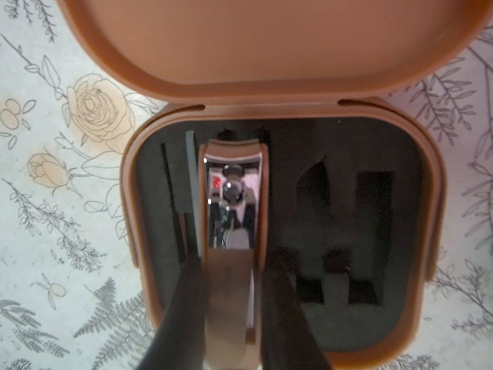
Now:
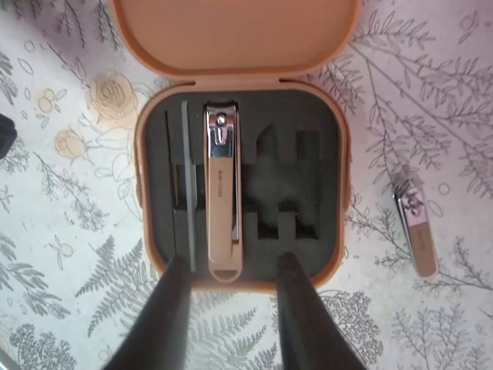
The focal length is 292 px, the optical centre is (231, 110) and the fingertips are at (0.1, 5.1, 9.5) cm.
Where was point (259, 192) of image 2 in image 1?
[297, 243]
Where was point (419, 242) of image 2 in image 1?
out of view
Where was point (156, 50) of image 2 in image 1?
[144, 61]
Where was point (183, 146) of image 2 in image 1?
[190, 190]
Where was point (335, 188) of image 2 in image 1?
[413, 250]
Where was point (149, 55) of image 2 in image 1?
[134, 67]
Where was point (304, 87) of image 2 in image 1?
[377, 113]
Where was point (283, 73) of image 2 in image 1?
[345, 92]
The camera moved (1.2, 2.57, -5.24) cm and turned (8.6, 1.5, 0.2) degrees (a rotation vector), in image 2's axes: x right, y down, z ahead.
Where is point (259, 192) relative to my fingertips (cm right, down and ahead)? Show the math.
In image 1: (297, 243)
Lens distortion: small
Corrected for the turn = (297, 243) rotated by (-8.6, -1.5, -0.2) degrees = (295, 299)
Parallax in y = 299 − 192 = 107 px
Pixels from centre = 299 − 110 = 189 px
Depth = (focal length × move down − pixels from centre × move ahead) ÷ parallax = (292 × 2.57 − 189 × (-5.24)) ÷ 107 = (750.44 − (-990.36)) ÷ 107 = 1740.8 ÷ 107 = 16.3 cm
Right of the camera ≈ 1.5 cm
Down from the camera ≈ 4.3 cm
Offset = (right, down, depth) − fingertips = (1.5, 4.3, 16.3) − (0.1, 5.1, 9.5) = (1.4, -0.8, 6.8) cm
Would closing now pinch that exact spot? no
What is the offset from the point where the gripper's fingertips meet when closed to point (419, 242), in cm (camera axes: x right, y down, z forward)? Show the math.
In image 1: out of view, so can't triangulate
Estimated depth ≈ 15.8 cm
Right of the camera ≈ 10.2 cm
Down from the camera ≈ 6.7 cm
Offset = (right, down, depth) − fingertips = (10.2, 6.7, 15.8) − (0.1, 5.1, 9.5) = (10.1, 1.6, 6.3) cm
Would closing now pinch that exact spot? no
